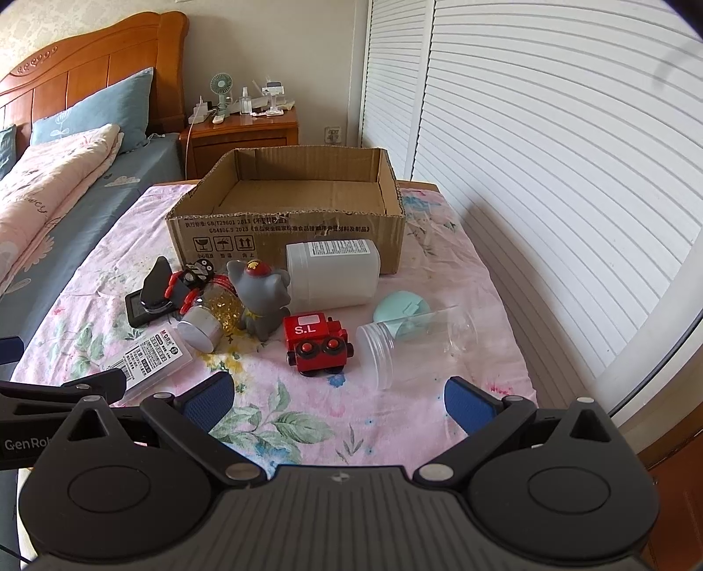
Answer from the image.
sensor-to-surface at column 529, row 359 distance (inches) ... 19
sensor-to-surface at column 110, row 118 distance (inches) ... 35
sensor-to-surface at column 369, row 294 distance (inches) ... 13
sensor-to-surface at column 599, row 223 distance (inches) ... 12
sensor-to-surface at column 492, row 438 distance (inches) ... 3
